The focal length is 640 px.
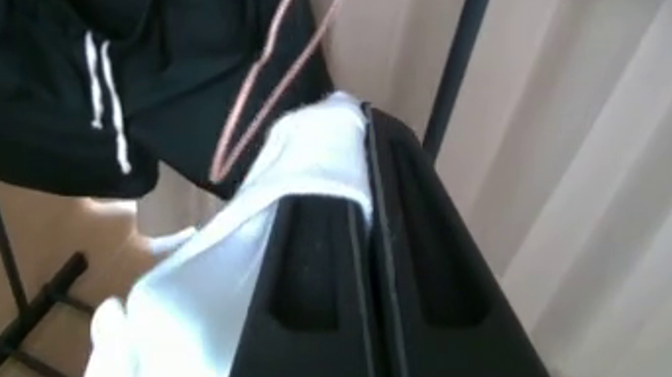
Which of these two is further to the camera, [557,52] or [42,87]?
[557,52]

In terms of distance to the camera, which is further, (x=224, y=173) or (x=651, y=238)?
(x=651, y=238)

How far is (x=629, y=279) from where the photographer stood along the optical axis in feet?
3.751

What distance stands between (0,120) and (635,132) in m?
0.873

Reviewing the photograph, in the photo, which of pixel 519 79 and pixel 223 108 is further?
pixel 519 79

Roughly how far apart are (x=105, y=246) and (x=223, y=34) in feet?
3.282

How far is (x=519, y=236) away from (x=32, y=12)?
0.878 metres

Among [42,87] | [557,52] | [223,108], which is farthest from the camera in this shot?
[557,52]

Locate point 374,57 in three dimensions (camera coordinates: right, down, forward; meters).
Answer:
(0.066, -0.225, 1.103)

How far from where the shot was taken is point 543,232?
45.64 inches

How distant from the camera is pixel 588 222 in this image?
3.693ft

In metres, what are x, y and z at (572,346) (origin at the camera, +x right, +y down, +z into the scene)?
(0.475, 0.317, 1.325)

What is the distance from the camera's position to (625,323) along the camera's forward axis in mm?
1222

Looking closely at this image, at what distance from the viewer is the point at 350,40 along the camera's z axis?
1.067 metres

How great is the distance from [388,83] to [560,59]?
0.297m

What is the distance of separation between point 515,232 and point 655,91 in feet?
1.205

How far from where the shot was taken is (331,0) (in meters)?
1.018

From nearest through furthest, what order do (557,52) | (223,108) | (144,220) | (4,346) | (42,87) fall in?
(42,87), (223,108), (557,52), (4,346), (144,220)

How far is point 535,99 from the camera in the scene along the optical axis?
3.416 ft

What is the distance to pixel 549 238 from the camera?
116.6 cm

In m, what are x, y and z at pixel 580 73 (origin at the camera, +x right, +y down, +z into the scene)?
(0.364, -0.172, 0.963)

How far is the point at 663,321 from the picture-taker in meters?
1.181

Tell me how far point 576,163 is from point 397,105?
1.032ft
